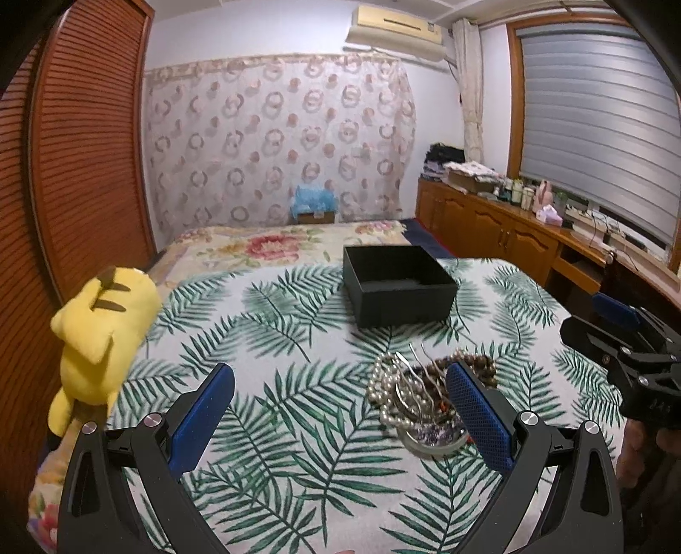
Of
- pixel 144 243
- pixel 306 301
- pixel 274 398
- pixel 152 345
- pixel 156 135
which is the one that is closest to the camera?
pixel 274 398

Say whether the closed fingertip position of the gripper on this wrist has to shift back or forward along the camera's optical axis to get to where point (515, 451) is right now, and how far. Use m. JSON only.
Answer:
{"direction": "back", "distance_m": 0.077}

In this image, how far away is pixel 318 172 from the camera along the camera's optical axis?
80.33 inches

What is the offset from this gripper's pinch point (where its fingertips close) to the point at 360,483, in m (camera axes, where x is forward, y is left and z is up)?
(0.030, -0.016, -0.114)

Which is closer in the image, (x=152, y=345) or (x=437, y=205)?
(x=152, y=345)

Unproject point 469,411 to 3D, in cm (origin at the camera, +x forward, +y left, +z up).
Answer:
(8.5, -5.0, -4.7)

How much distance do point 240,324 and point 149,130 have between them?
89.18 inches

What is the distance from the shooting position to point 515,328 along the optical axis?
1.036 feet

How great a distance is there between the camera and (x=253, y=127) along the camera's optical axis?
5.588ft

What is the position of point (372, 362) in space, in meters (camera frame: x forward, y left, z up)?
(0.274, -0.035, -0.078)

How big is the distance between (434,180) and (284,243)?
4.989 feet

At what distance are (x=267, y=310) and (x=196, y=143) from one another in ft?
6.711

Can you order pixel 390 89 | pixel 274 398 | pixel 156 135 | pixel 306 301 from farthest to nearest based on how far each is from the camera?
pixel 390 89
pixel 156 135
pixel 306 301
pixel 274 398

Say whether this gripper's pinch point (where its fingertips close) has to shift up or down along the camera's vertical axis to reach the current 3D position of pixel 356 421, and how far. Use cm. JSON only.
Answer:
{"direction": "down", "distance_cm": 8.2}

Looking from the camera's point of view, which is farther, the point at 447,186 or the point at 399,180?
the point at 399,180

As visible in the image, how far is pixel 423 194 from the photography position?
2206 millimetres

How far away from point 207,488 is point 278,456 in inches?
2.68

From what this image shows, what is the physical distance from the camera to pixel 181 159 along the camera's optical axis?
1652mm

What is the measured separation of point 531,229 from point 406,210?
1354mm

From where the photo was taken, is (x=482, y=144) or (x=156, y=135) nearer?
(x=156, y=135)

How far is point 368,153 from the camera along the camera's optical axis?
2.008 metres

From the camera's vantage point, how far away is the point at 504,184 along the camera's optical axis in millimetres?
1568

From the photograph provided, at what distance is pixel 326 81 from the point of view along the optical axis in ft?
5.348

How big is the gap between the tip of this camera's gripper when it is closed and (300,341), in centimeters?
17.6

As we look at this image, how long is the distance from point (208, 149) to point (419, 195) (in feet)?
6.259

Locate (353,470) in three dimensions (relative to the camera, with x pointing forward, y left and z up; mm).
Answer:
(171, -11, -142)

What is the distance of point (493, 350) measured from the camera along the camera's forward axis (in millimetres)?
283
